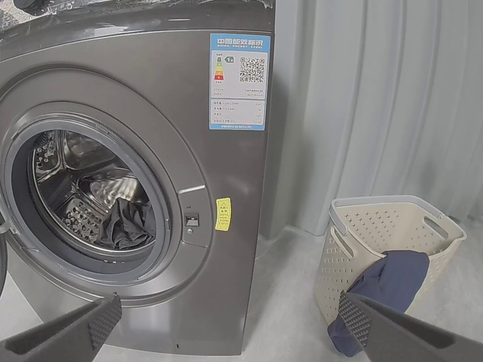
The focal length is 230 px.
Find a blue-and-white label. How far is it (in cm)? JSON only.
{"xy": [239, 55], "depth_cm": 23.3}
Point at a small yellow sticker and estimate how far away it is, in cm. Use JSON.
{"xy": [224, 205], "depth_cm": 31.6}
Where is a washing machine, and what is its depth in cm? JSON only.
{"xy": [105, 84], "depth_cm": 25.1}
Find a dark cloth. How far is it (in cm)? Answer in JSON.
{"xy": [393, 281], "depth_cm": 40.1}
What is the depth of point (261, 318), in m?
0.65
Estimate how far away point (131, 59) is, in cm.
23.3
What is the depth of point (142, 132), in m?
0.28
